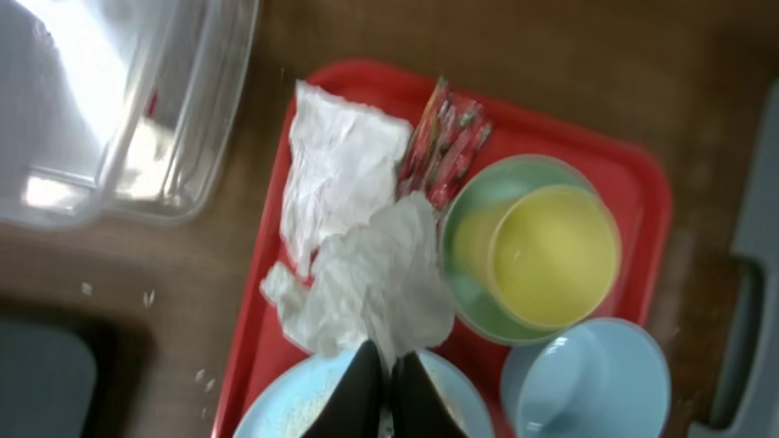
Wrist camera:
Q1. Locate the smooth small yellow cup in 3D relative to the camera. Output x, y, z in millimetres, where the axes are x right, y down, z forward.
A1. [85, 14, 229]

